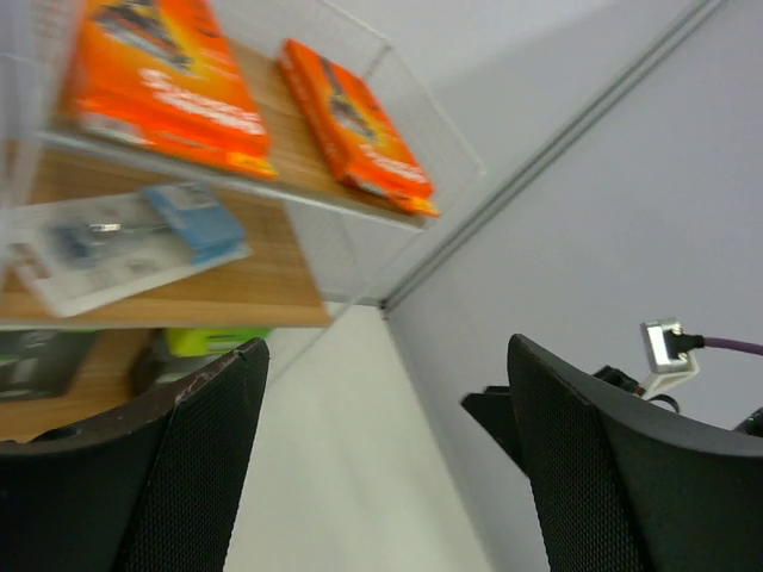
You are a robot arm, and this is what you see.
The lateral offset of the wooden board at (266, 288) from the gripper fingertips is 12 centimetres left.
The distance from the fingertips to the orange pack at (370, 157) is 26 centimetres.
The approach-axis offset between the TCP and the wooden board at (266, 288) is 22 centimetres.
